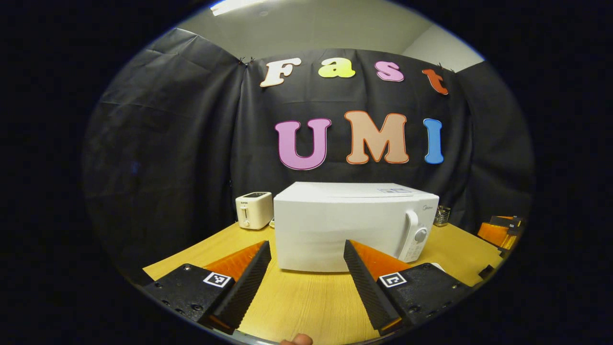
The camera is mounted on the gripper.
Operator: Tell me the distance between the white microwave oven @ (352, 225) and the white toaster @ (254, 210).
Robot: That's roughly 0.460 metres.
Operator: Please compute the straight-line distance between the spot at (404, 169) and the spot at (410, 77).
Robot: About 0.707 metres, straight-line.
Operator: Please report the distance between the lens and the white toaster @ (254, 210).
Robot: 0.617 metres.
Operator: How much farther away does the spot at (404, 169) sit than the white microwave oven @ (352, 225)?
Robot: The spot at (404, 169) sits 0.377 metres further back.
